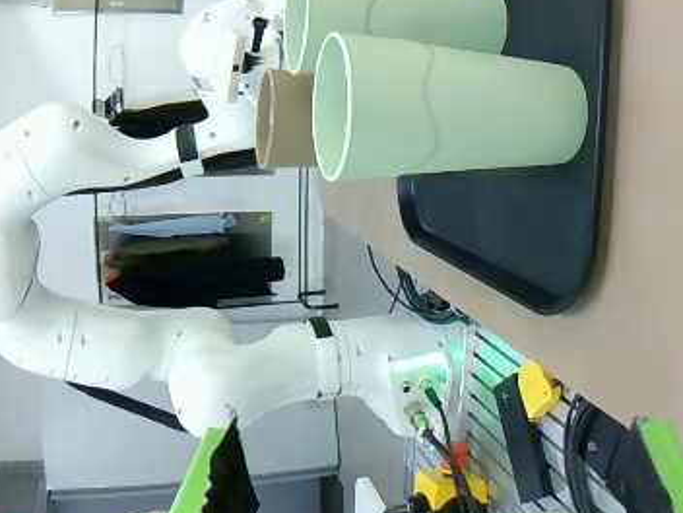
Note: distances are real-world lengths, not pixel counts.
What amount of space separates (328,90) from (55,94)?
392.7cm

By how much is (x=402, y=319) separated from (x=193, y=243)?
3.207m

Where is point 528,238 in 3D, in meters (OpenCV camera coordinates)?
(0.134, -0.013, 0.494)

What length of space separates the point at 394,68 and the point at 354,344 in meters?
0.626

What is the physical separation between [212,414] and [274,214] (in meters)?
3.320

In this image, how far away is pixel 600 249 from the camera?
0.415 metres

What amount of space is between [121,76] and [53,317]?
3359 mm

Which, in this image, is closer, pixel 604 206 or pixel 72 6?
pixel 604 206

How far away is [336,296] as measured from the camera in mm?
4187

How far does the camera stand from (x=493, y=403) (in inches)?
34.13

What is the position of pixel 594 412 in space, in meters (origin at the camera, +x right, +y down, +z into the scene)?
(0.244, 0.154, 0.644)

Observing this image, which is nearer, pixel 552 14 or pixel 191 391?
pixel 552 14

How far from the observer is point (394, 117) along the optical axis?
371mm

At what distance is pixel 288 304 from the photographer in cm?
428.0

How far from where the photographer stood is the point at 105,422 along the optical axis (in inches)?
166.42

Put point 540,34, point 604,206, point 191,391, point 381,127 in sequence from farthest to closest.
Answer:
point 191,391 > point 540,34 > point 604,206 > point 381,127

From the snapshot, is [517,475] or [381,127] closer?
[381,127]

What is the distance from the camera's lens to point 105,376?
36.13 inches

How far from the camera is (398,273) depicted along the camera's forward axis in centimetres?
107.3

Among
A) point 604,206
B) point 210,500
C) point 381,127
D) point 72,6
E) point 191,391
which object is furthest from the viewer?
point 72,6

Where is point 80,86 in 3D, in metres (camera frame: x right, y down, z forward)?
(-1.562, -0.985, 3.904)

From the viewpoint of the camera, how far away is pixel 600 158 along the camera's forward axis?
1.304 feet

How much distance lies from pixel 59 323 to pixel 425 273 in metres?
0.514
